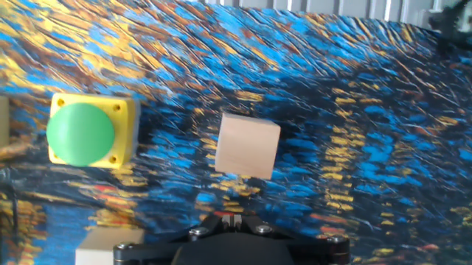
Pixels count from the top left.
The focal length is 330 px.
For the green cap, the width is 0.06 meters.
